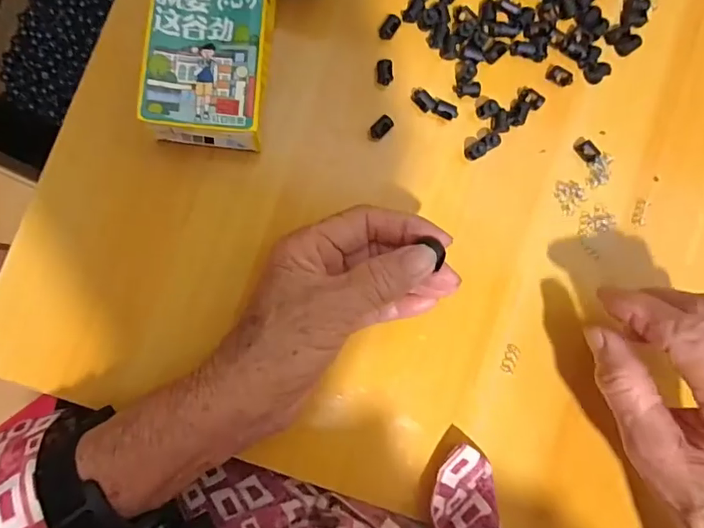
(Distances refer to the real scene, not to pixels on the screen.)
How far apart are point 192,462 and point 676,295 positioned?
25.0 centimetres

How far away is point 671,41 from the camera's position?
333 millimetres

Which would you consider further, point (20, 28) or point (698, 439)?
point (20, 28)

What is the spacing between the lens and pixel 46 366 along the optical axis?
265 millimetres

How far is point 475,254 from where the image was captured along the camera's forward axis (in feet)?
1.02

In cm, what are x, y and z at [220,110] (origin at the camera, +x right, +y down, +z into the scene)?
(-6.9, -8.0, 24.2)

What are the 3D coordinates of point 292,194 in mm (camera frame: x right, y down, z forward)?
(-37, -43, 293)

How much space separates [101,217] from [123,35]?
0.11m

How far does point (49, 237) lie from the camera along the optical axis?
0.873ft

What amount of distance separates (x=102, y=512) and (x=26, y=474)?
40 mm

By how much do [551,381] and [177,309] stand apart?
233 mm

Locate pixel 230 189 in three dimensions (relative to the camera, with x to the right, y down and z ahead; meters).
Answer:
(-0.075, -0.046, 0.288)

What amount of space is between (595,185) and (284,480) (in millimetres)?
271

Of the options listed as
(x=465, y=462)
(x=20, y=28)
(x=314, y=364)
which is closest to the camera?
(x=314, y=364)

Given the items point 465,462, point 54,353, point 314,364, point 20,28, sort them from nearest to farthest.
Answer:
point 314,364, point 54,353, point 465,462, point 20,28

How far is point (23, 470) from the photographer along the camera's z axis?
215 millimetres

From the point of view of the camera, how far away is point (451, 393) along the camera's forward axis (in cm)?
30.9

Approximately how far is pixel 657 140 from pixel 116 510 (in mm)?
380

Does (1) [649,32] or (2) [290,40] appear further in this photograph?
(1) [649,32]

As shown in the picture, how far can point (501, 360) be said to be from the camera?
0.31 meters

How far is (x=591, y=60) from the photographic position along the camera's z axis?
0.32 meters

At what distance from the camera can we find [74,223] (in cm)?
27.0

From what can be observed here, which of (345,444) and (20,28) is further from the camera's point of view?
(20,28)
